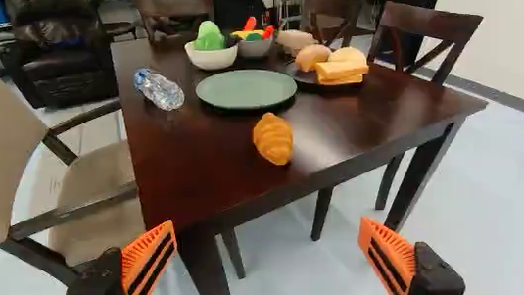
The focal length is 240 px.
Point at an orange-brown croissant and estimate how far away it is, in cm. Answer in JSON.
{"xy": [273, 139], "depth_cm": 37.6}
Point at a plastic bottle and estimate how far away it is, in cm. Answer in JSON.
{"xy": [159, 89], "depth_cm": 50.0}
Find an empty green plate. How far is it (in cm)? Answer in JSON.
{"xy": [247, 89], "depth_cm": 61.0}
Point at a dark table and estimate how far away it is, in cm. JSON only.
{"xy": [177, 169], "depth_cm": 37.6}
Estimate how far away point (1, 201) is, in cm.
47.8
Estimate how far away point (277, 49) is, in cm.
92.4
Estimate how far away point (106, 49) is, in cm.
213.0
